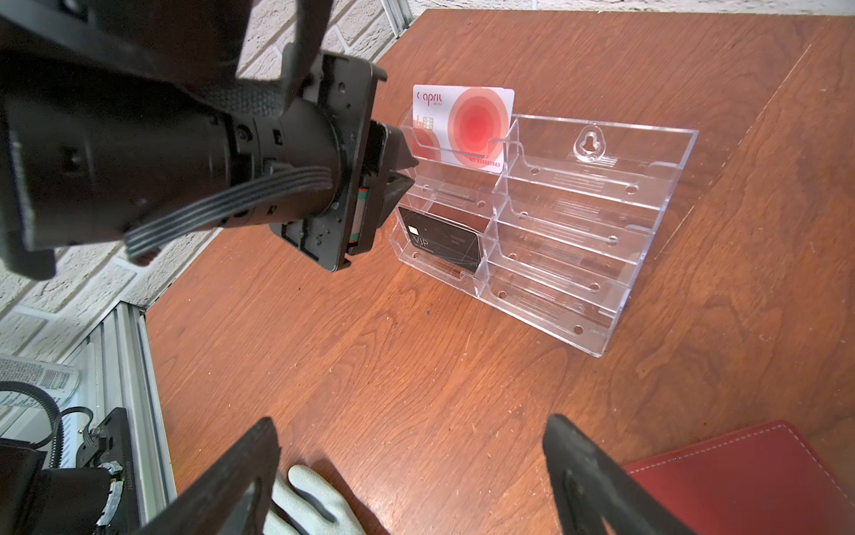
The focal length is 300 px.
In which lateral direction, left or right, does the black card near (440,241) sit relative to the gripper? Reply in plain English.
Horizontally, the black card near (440,241) is offset from the gripper to the right.

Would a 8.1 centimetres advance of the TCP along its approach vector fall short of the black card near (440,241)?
yes

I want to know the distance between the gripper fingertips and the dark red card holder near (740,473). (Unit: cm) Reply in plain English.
Measured at the fingertips, my distance to the dark red card holder near (740,473) is 19.7 centimetres.

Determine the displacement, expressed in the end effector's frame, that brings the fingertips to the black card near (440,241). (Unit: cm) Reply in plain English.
The fingertips will meet the black card near (440,241) after a gripper-frame move of 3.2 centimetres right, 2.4 centimetres down and 19.8 centimetres forward.

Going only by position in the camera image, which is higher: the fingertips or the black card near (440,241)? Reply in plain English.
In the camera image, the black card near (440,241) appears higher than the fingertips.

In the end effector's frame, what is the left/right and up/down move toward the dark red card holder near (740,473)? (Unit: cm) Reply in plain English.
The sideways and vertical offset from the gripper's axis to the dark red card holder near (740,473) is 17.8 centimetres right and 7.8 centimetres down.

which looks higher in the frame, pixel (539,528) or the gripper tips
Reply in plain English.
The gripper tips are higher in the frame.

